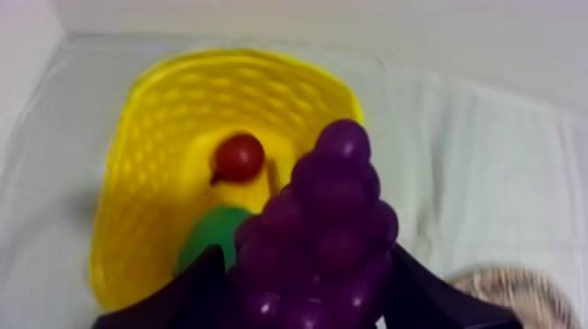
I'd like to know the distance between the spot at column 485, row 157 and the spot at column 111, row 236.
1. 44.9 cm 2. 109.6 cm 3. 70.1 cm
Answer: 1
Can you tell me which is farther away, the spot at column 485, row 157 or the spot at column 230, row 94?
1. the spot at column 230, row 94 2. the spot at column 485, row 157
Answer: 2
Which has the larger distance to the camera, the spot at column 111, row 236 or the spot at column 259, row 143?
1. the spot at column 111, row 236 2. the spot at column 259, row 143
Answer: 2
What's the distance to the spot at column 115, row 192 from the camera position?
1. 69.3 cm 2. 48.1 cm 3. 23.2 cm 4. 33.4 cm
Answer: 3
